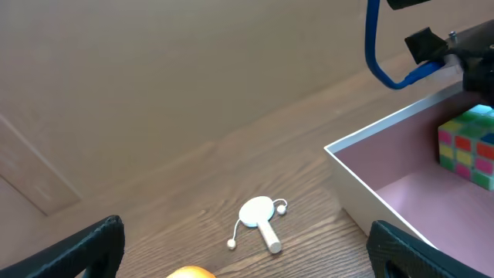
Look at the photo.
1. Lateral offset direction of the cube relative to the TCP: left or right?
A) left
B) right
B
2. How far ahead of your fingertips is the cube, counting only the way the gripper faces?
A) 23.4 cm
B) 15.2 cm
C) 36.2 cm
B
